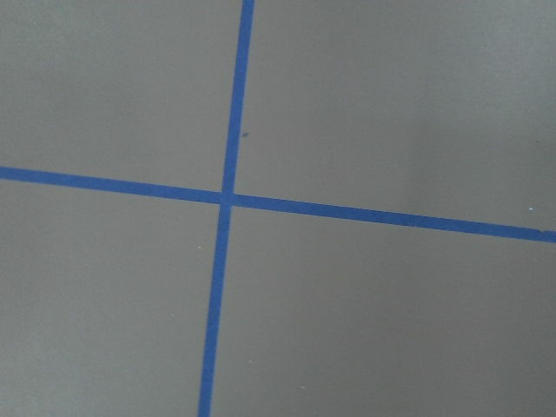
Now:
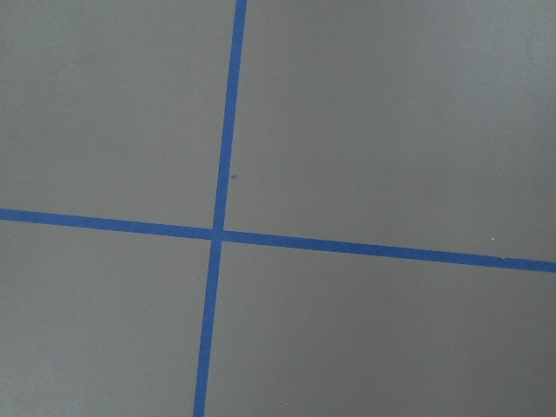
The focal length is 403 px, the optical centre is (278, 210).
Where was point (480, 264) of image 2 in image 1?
[517, 237]
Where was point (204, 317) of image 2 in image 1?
[211, 289]
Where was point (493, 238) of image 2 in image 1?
[531, 208]
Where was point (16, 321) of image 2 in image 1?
[2, 291]
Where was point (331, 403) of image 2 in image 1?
[350, 386]
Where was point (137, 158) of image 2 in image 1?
[139, 112]
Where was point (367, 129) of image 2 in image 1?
[394, 84]
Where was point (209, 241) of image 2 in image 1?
[218, 206]
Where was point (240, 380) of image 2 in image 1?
[249, 360]
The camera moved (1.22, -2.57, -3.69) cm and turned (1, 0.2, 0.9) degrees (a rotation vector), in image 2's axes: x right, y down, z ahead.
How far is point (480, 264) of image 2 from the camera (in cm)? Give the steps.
In image 1: (517, 237)
Lens distortion: small
Corrected for the turn = (517, 237) rotated by (-1, -0.2, -0.9) degrees = (516, 240)
Shift in x = 516 - 480 = 36 px
Pixels from centre = 516 - 278 = 238 px
Depth = (focal length * move right - pixels from centre * move ahead) / shift = (403 * 1.22 - 238 * (-3.69)) / 36 = (491.66 - (-878.22)) / 36 = 1369.88 / 36 = 38.1 cm
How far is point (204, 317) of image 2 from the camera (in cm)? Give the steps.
In image 1: (211, 289)
Lens distortion: small
Corrected for the turn = (211, 289) rotated by (-1, -0.2, -0.9) degrees = (211, 297)
Shift in y = 297 - 317 = -20 px
Pixels from centre = 297 - 210 = 87 px
Depth = (focal length * move down - pixels from centre * move ahead) / shift = (403 * (-2.57) - 87 * (-3.69)) / (-20) = (-1035.71 - (-321.03)) / (-20) = -714.68 / (-20) = 35.7 cm
